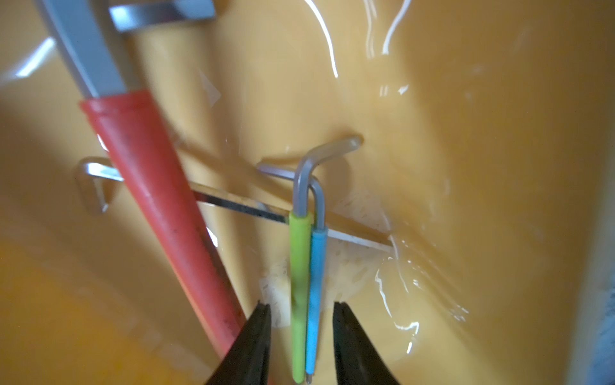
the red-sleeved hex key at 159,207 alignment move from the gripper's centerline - 1.6 in left, 2.3 in up
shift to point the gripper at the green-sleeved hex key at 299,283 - 0.1 in left, 0.5 in up
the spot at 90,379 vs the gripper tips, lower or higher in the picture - lower
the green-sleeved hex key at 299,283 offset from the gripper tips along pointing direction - 0.2 in
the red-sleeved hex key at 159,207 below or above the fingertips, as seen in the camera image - above
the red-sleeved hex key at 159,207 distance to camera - 2.4 in
